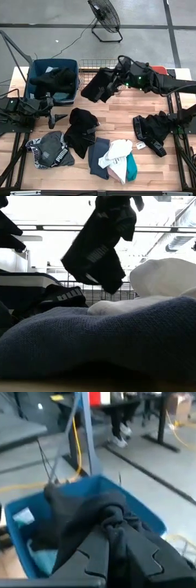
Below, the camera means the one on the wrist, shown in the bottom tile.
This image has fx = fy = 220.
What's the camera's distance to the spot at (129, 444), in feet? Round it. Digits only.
12
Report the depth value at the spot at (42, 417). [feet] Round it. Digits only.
13
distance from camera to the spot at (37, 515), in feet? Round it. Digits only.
2
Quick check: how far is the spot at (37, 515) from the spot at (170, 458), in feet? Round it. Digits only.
9
